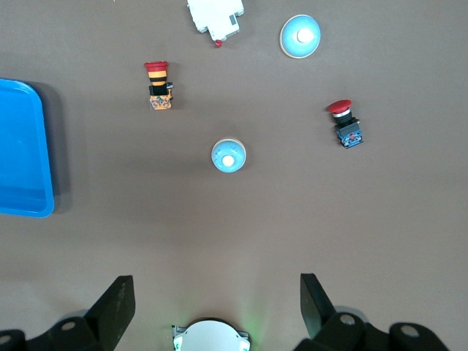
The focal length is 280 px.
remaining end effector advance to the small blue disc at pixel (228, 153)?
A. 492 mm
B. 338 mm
B. 338 mm
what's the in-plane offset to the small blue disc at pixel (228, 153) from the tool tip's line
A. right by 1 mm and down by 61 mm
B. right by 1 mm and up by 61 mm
B. right by 1 mm and up by 61 mm
